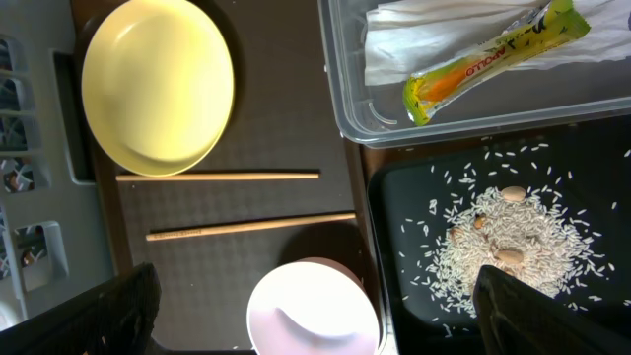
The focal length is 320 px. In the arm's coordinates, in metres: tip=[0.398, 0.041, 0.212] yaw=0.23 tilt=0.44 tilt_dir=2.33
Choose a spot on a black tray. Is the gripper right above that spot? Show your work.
Black tray: at (588, 147)
Spot straight below the gripper: (366, 200)
Error right in the picture ~ 0.181 m
Error up in the picture ~ 0.050 m
Picture right, in the arm's axes = (cos(yaw), sin(yaw)) = (cos(0.23), sin(0.23)) = (0.974, 0.228)
Picture up, in the arm's axes = (-sin(yaw), cos(yaw)) = (-0.228, 0.974)
Move = error right * picture right + error up * picture up = 0.181 * (0.974, 0.228) + 0.050 * (-0.228, 0.974) = (0.165, 0.090) m
New position = tip + move = (0.398, 0.041) + (0.165, 0.090) = (0.563, 0.131) m
Distance to move = sqrt(0.165**2 + 0.090**2) = 0.188 m
Lined up (within 0.02 m)? 0.188 >= 0.02, so no
